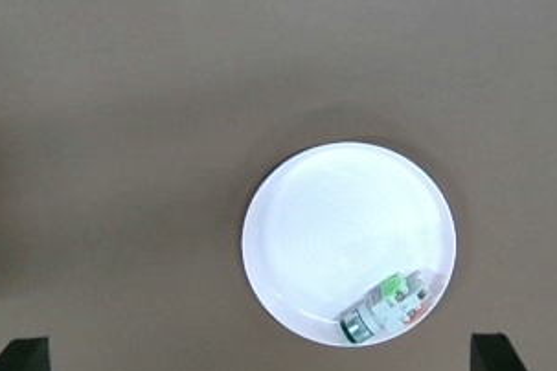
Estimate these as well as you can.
**Question:** Could you estimate how far the pink plate @ (x=313, y=234) is from the camera, in inches?
**Answer:** 24.7

**Question:** For my lab report, what is the width of the pink plate @ (x=313, y=234), in inches?
**Answer:** 7.4

